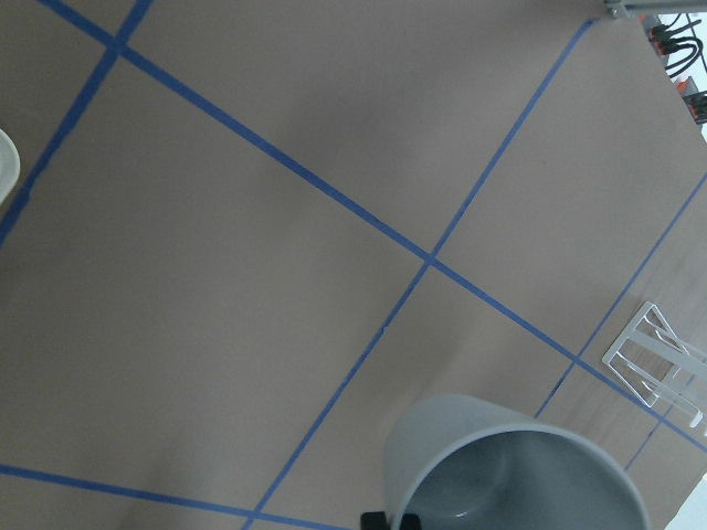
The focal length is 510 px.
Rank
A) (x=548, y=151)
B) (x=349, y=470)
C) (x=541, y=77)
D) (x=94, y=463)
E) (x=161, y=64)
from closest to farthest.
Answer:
(x=161, y=64)
(x=94, y=463)
(x=541, y=77)
(x=548, y=151)
(x=349, y=470)

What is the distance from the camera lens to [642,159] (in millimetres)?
749

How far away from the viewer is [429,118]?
0.560 m

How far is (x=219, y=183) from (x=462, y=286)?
34.6cm

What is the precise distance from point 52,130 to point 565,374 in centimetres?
79.7

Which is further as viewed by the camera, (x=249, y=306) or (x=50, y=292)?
(x=249, y=306)

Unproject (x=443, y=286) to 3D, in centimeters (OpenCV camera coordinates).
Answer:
(11.5, 2.4, 65.9)

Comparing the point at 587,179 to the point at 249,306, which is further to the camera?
the point at 587,179

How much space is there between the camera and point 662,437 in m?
1.119

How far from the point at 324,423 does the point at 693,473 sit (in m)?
1.132

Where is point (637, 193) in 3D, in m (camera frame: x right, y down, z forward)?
(0.428, -0.112, 0.774)

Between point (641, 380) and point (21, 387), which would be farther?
point (641, 380)

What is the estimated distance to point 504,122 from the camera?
0.609 meters

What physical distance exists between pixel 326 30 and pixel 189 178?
187 mm

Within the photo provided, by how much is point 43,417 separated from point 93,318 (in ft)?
0.360

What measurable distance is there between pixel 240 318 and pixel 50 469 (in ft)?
0.771

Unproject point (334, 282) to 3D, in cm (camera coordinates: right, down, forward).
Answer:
(-2.3, 1.6, 58.0)

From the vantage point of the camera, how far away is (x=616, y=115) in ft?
2.270

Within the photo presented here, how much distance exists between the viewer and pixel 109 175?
437 mm

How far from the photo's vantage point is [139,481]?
557mm

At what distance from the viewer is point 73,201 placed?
432 millimetres

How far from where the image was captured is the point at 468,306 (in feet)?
2.276

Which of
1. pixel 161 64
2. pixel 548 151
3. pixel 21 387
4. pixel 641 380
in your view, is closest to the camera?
pixel 161 64
